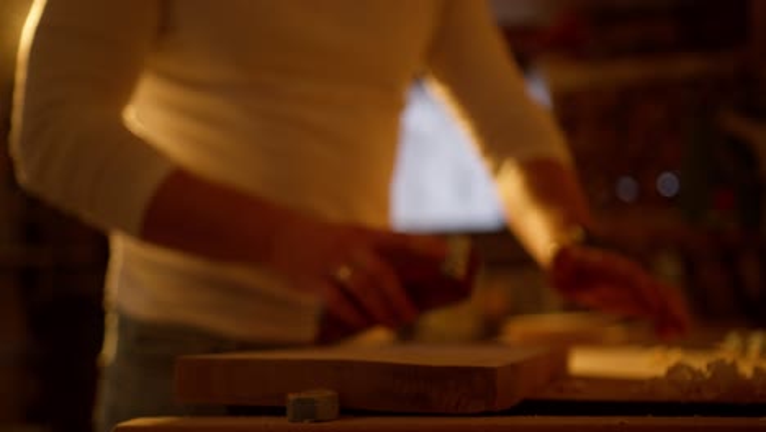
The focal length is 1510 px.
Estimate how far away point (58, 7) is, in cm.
165.3
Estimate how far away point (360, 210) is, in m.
1.922
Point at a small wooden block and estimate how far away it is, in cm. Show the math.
Position in the image: (313, 406)
Edge pixels: (287, 408), (337, 405)
Span in pixels = √((337 - 287)² + (408 - 405)²) = 50 px
Real span ≈ 4.5 cm
Distance from the camera = focal length × real span / span in pixels = 1510 × 4.5 / 50 = 135.9 cm
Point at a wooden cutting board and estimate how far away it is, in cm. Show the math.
Position in the image: (375, 377)
Edge pixels: (175, 380), (565, 370)
Span in pixels = √((565 - 175)² + (380 - 370)²) = 390 px
Real span ≈ 35.9 cm
Distance from the camera = focal length × real span / span in pixels = 1510 × 35.9 / 390 = 139.0 cm
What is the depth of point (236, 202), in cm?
157.1
